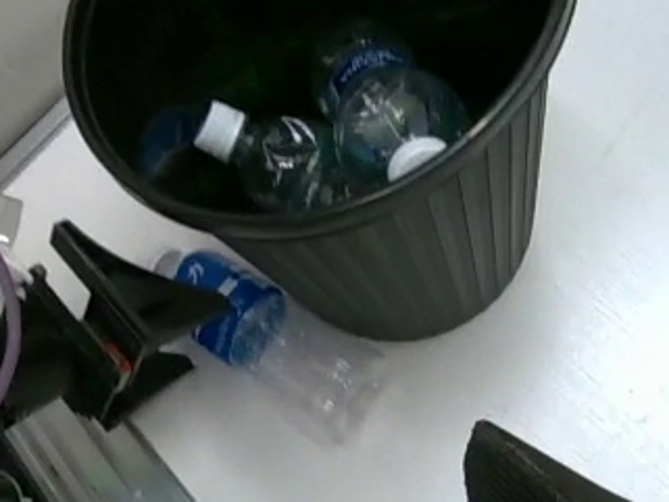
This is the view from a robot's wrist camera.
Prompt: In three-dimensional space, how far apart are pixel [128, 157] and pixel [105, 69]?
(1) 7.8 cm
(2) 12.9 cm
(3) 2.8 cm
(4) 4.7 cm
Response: 4

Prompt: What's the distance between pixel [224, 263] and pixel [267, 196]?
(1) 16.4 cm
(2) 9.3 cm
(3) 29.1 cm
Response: 2

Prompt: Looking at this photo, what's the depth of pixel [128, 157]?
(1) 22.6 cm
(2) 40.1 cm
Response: 2

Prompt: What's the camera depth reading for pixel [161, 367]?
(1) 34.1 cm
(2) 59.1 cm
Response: 2

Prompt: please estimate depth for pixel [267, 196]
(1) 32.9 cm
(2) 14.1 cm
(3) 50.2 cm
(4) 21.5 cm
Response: 3

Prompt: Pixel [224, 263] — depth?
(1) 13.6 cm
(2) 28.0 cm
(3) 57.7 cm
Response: 3

